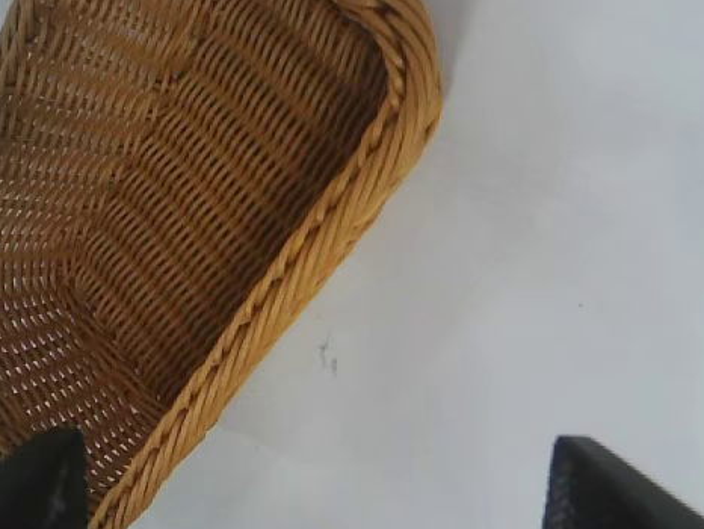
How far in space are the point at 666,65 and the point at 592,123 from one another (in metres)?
0.030

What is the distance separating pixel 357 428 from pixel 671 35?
0.197 metres

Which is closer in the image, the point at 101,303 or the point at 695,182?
the point at 695,182

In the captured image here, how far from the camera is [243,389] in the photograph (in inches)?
14.57

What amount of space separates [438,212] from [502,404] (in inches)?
3.20

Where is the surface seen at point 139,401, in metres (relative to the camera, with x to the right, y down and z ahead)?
(-0.106, 0.068, 0.382)

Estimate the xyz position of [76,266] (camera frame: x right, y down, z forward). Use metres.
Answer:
(-0.149, 0.001, 0.412)

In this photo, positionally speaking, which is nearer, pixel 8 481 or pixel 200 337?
pixel 8 481

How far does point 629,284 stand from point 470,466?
0.096 m

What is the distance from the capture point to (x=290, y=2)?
342mm

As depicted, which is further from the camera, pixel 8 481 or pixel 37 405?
pixel 37 405

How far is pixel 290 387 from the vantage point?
35.7cm

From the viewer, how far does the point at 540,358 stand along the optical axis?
0.991 ft

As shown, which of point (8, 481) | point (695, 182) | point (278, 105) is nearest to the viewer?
point (8, 481)

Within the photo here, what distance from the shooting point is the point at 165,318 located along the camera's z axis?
1.261 ft

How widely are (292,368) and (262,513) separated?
2.90 inches

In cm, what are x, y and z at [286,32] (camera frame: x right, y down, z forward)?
(-2.9, -10.2, 34.4)

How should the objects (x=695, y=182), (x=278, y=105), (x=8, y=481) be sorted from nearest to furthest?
(x=8, y=481) < (x=695, y=182) < (x=278, y=105)

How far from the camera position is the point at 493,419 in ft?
1.024

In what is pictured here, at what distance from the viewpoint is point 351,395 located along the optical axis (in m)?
0.342

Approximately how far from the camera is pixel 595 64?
0.951 ft

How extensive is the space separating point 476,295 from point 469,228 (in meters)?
0.027

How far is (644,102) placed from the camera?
283 mm
